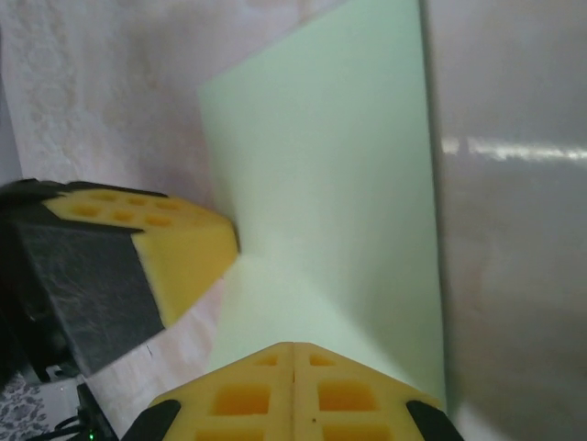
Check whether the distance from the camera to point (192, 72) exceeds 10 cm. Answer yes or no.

yes

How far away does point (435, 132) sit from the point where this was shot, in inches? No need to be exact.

Its depth is about 3 in.

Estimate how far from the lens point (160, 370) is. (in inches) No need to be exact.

It's about 9 in away.

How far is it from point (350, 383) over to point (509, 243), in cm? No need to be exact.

Just about 4 cm.

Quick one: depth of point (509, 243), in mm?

Approximately 71 mm.

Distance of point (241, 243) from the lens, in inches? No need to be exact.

About 6 in from the camera.

